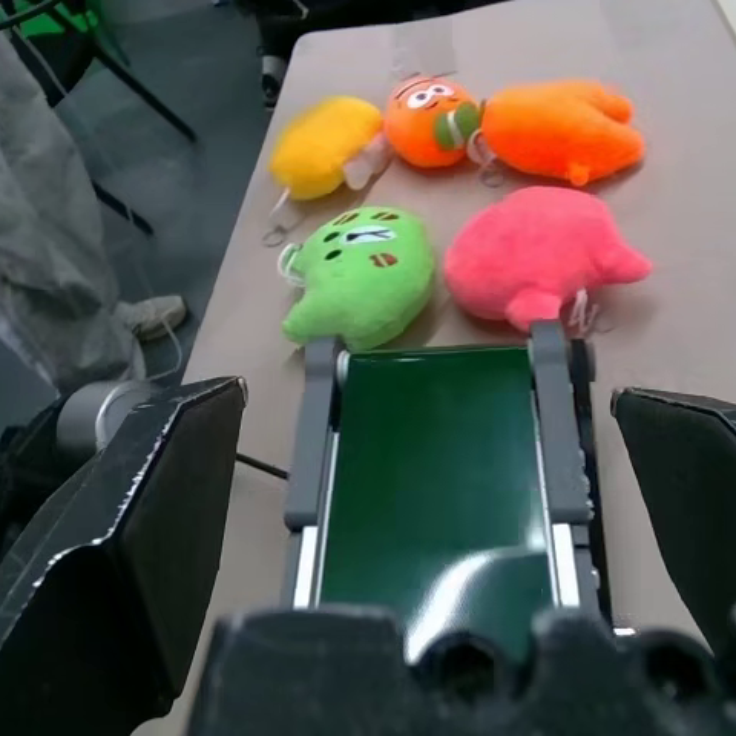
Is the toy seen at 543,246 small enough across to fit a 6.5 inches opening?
yes
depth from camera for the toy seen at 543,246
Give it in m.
About 0.319 metres.
